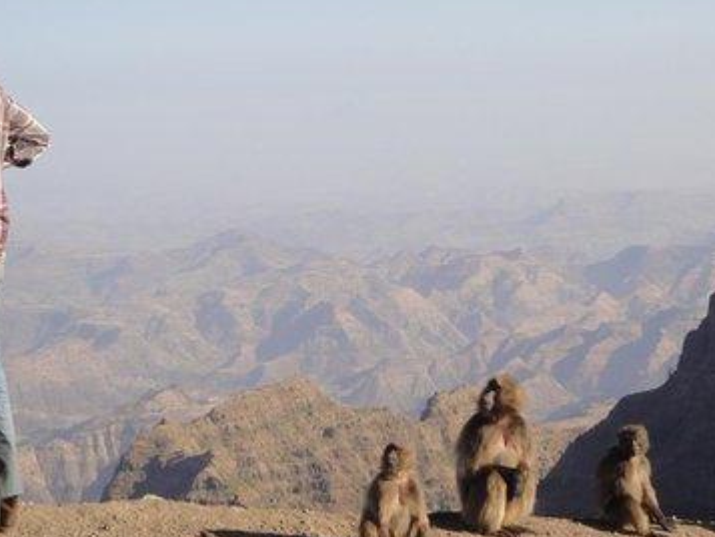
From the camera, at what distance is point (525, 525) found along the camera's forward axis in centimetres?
1366

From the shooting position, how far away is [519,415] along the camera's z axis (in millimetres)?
13833

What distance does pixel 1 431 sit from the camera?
10938 mm

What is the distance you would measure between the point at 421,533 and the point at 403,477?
50cm

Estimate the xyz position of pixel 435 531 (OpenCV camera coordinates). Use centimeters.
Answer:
(74, 249, 1306)

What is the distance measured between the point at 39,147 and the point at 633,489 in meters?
7.07

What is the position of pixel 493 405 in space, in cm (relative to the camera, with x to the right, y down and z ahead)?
(136, 137, 1380)

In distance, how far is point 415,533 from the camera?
38.9ft

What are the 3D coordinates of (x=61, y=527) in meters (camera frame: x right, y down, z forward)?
(-2.51, 2.20, 11.88)

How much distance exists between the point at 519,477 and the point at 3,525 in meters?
4.85

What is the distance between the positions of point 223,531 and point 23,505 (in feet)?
5.90

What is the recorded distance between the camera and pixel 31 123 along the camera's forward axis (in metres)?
10.8

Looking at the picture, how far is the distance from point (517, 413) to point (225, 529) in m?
3.22

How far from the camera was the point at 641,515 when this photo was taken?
14.1 m

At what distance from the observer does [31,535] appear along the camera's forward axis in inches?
452

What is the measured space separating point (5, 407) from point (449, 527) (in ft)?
15.0

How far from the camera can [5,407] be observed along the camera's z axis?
11.0 m

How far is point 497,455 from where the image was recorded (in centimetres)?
1363
